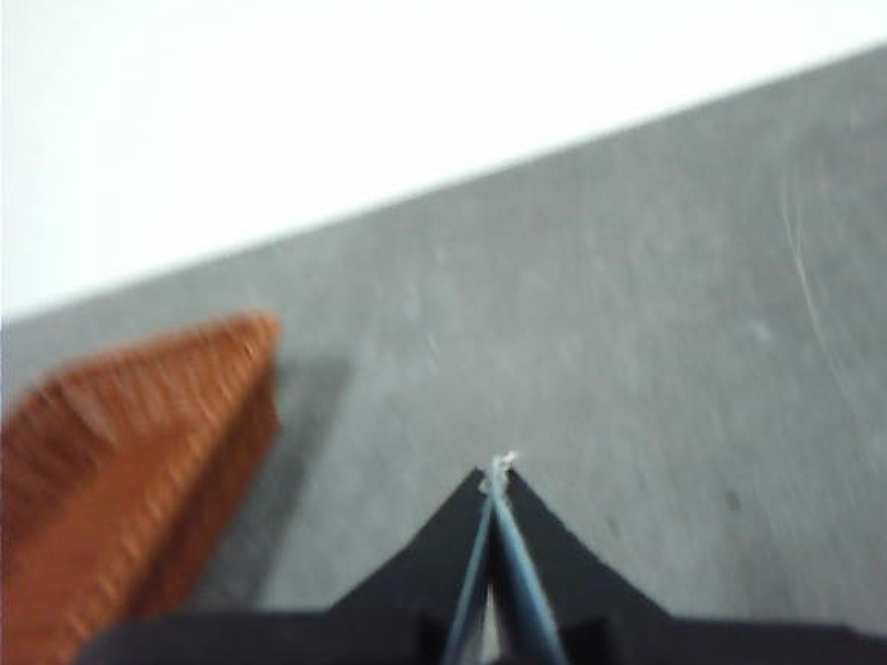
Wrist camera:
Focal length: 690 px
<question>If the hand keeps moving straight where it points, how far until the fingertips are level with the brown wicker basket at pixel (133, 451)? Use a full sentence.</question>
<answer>Moving straight along its axis, the tool tip reaches the level of the brown wicker basket at pixel (133, 451) after 0.311 m.</answer>
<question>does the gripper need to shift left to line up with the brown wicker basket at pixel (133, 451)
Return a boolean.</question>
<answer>True</answer>
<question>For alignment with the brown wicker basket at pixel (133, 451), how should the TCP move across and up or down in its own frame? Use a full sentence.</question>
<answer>In the end effector's frame, pointing the fingers straight at the brown wicker basket at pixel (133, 451) calls for a shift of 0.256 m to the left and 0.170 m down.</answer>
